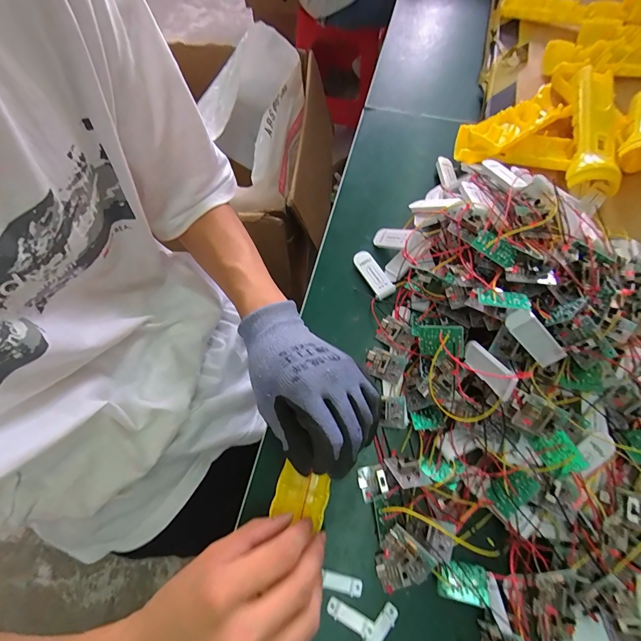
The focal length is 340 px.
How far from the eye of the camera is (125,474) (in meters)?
0.346

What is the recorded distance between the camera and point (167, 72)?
10.73 inches

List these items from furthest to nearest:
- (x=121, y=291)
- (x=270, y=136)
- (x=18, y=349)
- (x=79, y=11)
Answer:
1. (x=270, y=136)
2. (x=121, y=291)
3. (x=18, y=349)
4. (x=79, y=11)

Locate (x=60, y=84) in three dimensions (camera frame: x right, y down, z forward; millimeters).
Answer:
(-158, -143, 209)

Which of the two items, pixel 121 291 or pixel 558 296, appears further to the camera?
pixel 121 291

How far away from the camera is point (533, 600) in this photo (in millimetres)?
226

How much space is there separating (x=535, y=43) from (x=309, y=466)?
2.035 feet

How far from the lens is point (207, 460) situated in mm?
414

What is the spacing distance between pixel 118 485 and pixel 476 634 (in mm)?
334

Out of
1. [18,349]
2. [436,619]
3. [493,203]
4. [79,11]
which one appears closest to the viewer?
[79,11]

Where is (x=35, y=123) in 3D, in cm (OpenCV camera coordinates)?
(-16.4, -11.3, 19.8)

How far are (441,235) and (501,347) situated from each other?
4.94 inches

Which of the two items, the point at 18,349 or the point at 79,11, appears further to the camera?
the point at 18,349

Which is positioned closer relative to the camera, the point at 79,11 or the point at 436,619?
the point at 79,11

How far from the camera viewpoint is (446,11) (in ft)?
1.849

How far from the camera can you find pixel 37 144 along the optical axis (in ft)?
0.661

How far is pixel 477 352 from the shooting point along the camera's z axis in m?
0.285

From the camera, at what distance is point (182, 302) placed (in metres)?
0.406

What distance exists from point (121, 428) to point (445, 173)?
1.472 ft

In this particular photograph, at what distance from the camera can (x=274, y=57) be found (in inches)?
32.11

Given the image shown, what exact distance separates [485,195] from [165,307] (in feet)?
1.189

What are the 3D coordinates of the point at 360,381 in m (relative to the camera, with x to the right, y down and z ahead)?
(0.033, 0.051, 0.283)

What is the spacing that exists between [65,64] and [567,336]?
0.384 metres
